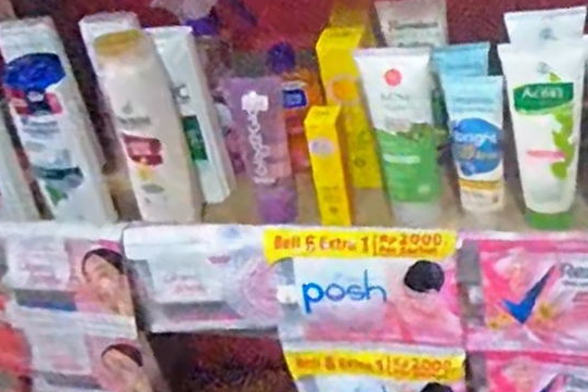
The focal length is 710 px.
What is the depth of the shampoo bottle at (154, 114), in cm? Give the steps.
Edge pixels: (119, 32), (177, 223)
Real size ≈ 16.7 cm
Size in pixels = √((177 − 119)² + (223 − 32)²) = 200 px
Distance from the camera = focal length × real size ÷ size in pixels = 710 × 16.7 ÷ 200 = 59.3 cm
